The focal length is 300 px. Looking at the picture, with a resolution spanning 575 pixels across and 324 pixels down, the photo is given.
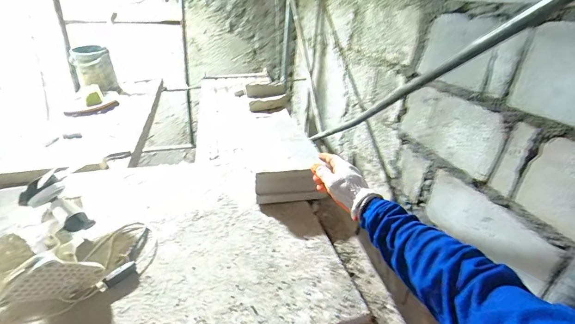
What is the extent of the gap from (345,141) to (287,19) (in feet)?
2.629

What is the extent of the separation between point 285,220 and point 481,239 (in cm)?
55.2

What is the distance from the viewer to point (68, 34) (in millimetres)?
1560

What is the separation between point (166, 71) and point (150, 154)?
85.6cm

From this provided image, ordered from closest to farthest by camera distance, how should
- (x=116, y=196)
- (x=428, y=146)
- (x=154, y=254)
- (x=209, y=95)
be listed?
1. (x=154, y=254)
2. (x=116, y=196)
3. (x=428, y=146)
4. (x=209, y=95)

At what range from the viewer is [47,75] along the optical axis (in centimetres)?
156.3

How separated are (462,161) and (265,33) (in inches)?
75.55

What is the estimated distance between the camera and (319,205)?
81.2 centimetres

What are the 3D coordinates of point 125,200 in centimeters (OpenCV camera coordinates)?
(-42.8, 10.2, 79.3)

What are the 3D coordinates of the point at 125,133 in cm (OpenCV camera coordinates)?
(-63.3, -10.9, 117.1)

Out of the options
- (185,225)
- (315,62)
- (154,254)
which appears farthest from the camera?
(315,62)

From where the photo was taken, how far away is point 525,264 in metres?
0.725

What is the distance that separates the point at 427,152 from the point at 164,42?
1509mm

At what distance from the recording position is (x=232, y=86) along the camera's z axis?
166.2 centimetres

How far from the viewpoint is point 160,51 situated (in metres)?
1.725

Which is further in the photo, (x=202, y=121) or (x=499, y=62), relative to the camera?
(x=202, y=121)

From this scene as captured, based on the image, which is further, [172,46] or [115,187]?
[172,46]

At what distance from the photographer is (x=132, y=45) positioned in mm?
1666

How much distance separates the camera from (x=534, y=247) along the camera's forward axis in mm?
695

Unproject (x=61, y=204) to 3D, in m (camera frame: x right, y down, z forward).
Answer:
(-0.492, 0.092, 0.654)

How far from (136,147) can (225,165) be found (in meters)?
0.348

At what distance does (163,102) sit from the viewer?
2217 mm

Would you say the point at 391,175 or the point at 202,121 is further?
the point at 202,121
